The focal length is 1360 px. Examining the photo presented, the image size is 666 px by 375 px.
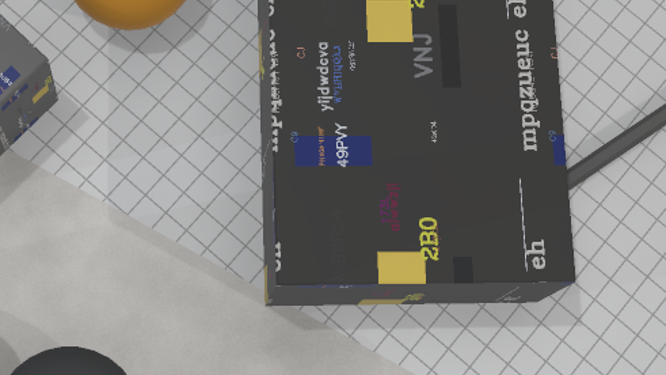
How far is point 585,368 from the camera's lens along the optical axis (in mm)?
673

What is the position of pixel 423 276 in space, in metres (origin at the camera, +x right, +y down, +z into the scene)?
(0.040, 0.039, 0.605)

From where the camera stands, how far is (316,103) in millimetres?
616

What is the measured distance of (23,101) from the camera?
0.623m

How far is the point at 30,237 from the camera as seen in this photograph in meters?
0.653

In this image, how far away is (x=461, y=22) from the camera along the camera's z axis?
0.634 meters

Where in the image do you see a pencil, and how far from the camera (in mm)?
(639, 132), 695 mm

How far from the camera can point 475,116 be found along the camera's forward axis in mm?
624

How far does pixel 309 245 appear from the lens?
1.972ft

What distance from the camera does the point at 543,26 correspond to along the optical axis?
0.638m

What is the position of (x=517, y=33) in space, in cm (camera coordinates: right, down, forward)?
(8.6, -7.2, 63.6)
